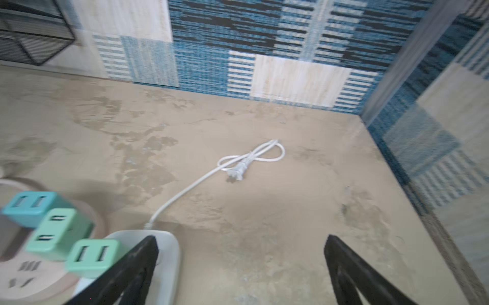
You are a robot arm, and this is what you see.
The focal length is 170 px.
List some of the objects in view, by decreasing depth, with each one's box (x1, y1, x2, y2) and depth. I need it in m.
- white power strip: [73, 230, 180, 305], 0.186 m
- teal green block: [25, 208, 92, 261], 0.166 m
- teal green block: [65, 239, 128, 278], 0.158 m

